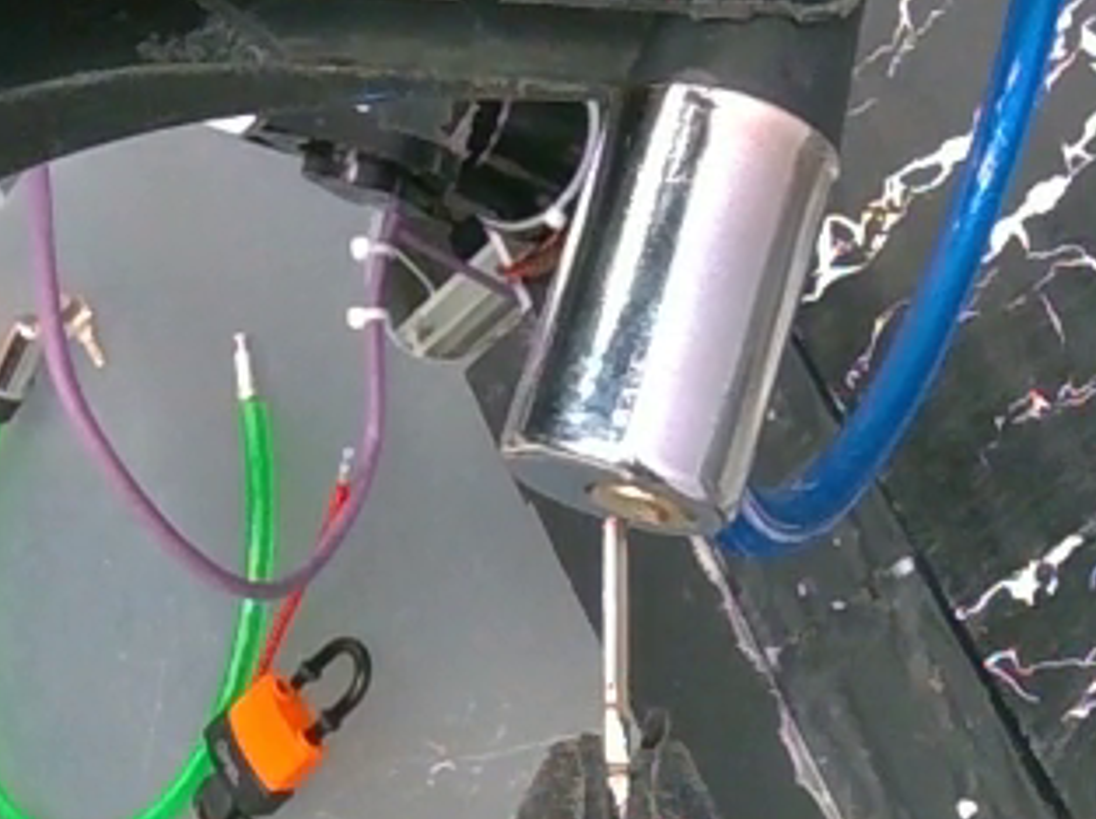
Question: At a constant speed, which of the lock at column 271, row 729 or the cylinder at column 632, row 432 would the camera reach sooner if heading straight for it?
Answer: The cylinder.

Question: Drawing a vertical line through the cylinder at column 632, row 432, how many of the lock and the cylinder at column 632, row 432 lie strictly to its left in the picture: none or one?
Answer: One.

Question: A bar sliding in from the right side of the image would reach which one last, the lock or the cylinder at column 632, row 432?
Answer: The lock.

Question: If a photographer sorted just the cylinder at column 632, row 432 and the lock into near and far layers, would the lock go in the background or the foreground?
Answer: The background.

